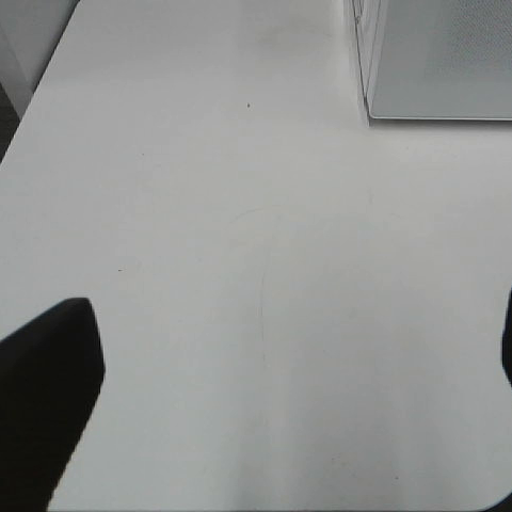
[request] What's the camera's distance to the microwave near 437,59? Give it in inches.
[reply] 18.6
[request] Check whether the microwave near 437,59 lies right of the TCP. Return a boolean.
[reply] True
